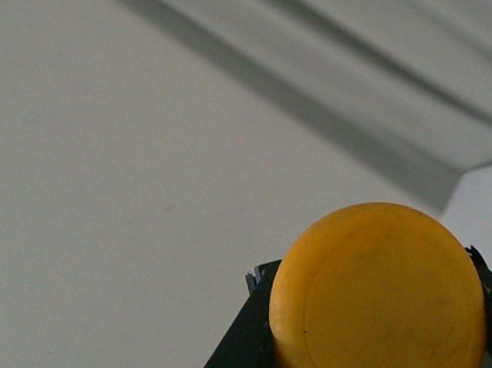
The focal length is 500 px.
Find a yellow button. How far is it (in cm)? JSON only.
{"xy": [378, 308], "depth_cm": 8.1}
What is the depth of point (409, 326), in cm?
8.0
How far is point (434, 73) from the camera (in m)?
0.619
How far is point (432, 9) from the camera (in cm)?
50.1
